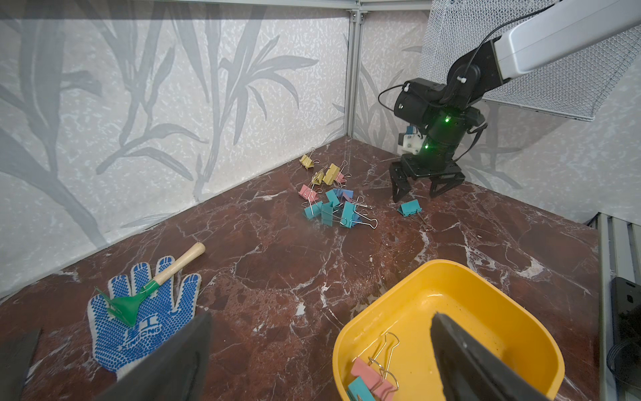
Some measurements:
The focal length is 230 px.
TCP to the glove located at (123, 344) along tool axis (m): 0.129
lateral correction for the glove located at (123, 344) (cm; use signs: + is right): -26.9
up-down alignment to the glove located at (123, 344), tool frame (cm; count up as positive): -21.9
